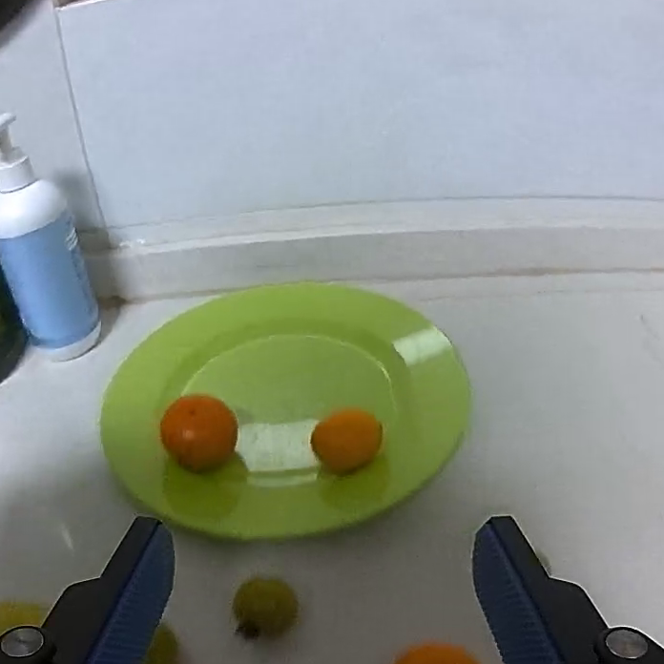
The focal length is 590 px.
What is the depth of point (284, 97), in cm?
38.9
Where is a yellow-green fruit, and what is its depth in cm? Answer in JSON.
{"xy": [264, 604], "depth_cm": 23.5}
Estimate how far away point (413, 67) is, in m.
0.375
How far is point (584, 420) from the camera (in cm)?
33.4
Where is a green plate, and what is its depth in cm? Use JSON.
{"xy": [285, 354], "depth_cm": 39.6}
